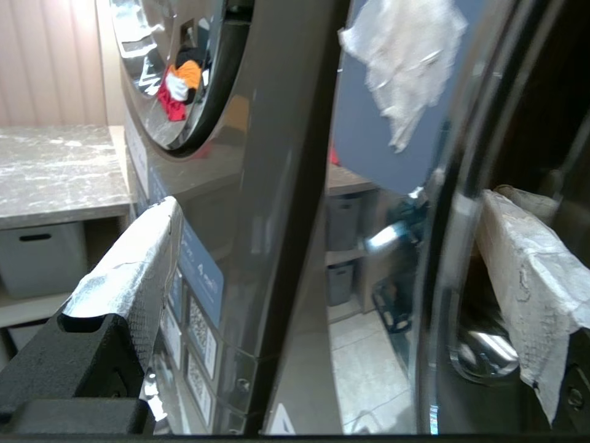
<question>What is the distance between the camera and the grey counter at (23, 179)?</question>
<answer>1115 mm</answer>
